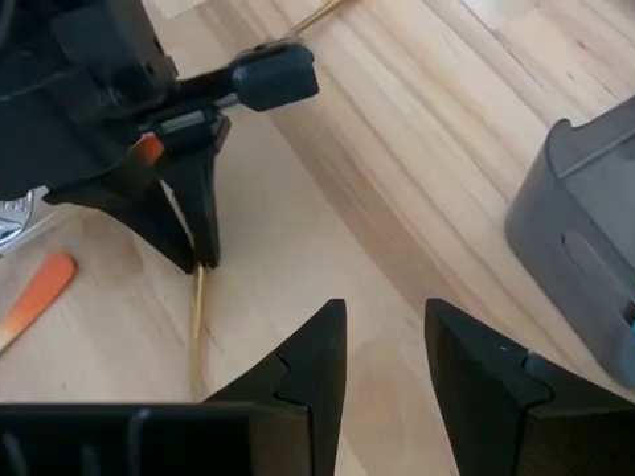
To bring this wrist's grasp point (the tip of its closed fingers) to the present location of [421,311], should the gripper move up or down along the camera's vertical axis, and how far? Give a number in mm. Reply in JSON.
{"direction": "down", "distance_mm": 21}

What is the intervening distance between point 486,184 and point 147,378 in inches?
8.66

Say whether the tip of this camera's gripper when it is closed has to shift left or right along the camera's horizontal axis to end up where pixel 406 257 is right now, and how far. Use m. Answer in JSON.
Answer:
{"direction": "right", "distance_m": 0.032}

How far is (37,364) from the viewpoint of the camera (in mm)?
240

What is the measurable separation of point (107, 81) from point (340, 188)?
13.7 cm

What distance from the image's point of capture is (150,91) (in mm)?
171

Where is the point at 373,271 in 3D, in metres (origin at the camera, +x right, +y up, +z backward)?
(0.032, -0.019, -0.240)

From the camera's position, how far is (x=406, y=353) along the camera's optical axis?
223 millimetres

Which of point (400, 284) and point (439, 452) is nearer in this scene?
point (439, 452)

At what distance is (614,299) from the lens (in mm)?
177

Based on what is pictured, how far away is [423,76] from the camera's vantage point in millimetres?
284

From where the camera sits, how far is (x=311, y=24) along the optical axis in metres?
0.306

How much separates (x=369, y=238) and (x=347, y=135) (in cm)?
7.1

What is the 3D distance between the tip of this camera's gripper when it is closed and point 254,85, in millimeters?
121

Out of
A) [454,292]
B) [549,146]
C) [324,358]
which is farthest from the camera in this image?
[454,292]

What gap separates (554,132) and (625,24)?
195 mm

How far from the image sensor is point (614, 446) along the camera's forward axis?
4.1 centimetres

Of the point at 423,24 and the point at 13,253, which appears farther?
the point at 423,24

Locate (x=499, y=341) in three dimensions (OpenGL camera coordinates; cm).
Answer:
(3.4, -1.9, -7.7)

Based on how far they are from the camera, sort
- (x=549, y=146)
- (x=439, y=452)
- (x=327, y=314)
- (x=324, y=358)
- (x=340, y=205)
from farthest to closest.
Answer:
(x=340, y=205) → (x=439, y=452) → (x=549, y=146) → (x=327, y=314) → (x=324, y=358)

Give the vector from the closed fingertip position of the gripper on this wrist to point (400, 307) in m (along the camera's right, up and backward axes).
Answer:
(0.026, -0.019, -0.124)

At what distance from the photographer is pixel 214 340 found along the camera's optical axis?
0.235 m

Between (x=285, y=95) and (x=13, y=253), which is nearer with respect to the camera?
(x=285, y=95)

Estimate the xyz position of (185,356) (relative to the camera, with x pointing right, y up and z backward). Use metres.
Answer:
(-0.070, -0.063, -0.234)

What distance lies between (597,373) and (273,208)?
200 mm

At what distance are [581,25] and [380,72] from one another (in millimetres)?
149

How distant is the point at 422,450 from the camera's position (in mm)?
207
